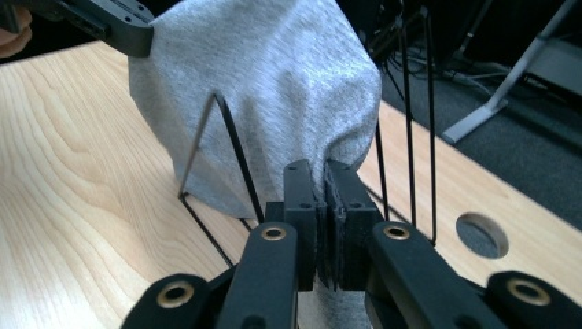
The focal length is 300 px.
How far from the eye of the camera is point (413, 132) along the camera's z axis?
1.245 ft

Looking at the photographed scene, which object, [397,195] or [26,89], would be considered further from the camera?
[26,89]

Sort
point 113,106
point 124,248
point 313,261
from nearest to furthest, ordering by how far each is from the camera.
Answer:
point 313,261 < point 124,248 < point 113,106

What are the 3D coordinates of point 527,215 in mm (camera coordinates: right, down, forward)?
(251, 55, 314)

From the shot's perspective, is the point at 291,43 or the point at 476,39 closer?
the point at 291,43

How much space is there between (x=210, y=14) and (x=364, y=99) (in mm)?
95

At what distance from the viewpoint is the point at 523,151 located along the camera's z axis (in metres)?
1.319

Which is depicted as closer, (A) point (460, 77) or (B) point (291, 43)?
(B) point (291, 43)

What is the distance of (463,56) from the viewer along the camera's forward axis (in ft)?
5.794

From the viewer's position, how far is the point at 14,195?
0.921 feet

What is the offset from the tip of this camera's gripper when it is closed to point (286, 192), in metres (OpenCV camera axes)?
(-0.010, 0.002, -0.027)

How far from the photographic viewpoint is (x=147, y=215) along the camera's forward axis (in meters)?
0.279

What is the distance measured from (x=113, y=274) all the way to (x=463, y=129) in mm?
1451

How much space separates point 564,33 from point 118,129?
5.377 feet

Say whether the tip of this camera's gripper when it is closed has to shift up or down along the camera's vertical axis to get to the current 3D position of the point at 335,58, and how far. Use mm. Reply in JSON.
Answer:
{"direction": "up", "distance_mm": 54}

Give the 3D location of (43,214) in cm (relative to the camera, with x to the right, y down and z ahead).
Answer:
(-22.6, 4.6, 27.1)

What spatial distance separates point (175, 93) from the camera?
0.573 feet

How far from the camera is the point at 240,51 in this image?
0.159 metres

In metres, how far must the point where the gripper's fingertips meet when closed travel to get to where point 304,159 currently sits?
0.009

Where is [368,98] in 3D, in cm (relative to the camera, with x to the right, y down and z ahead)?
(3.3, -2.8, 12.4)

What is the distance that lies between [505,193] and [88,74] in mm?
542

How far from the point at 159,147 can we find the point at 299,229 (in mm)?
297

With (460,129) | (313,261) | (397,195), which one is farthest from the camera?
(460,129)

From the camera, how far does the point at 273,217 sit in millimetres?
85

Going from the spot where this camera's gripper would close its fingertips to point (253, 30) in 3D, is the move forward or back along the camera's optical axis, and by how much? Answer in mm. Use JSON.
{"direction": "forward", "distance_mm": 41}

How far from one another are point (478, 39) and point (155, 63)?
1989mm

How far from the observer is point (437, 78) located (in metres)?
1.636
